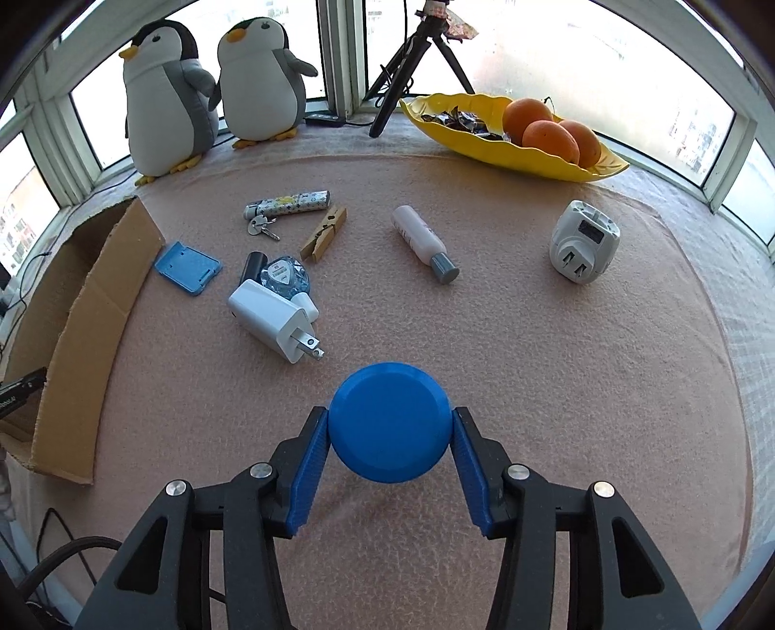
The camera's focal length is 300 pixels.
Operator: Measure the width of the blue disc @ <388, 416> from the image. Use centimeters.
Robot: Probably around 4.8 cm.
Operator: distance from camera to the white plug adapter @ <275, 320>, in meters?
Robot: That's 0.149 m.
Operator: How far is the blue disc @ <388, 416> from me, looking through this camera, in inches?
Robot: It's about 4.4 in away.
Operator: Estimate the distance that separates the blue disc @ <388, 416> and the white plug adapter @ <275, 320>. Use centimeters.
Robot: I get 8.0 cm.
